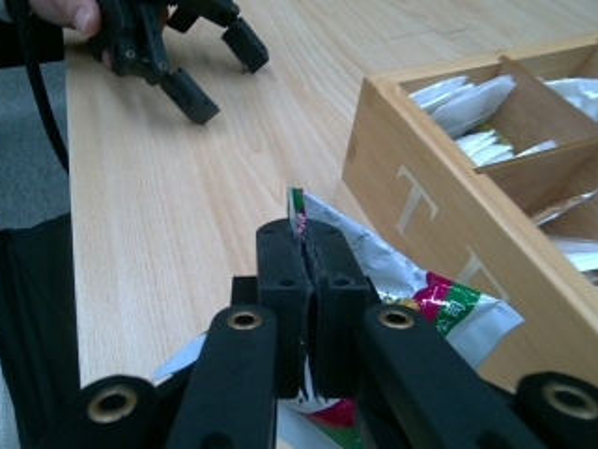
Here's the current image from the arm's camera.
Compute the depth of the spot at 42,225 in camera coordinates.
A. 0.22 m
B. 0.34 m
B. 0.34 m
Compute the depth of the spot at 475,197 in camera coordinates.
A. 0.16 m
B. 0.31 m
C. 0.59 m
A. 0.16 m
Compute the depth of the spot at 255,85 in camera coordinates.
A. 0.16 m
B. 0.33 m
B. 0.33 m
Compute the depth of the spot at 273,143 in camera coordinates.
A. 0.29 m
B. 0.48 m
A. 0.29 m
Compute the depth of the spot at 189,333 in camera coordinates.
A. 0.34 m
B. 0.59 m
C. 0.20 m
C. 0.20 m
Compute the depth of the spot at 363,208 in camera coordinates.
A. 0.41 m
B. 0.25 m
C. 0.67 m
B. 0.25 m
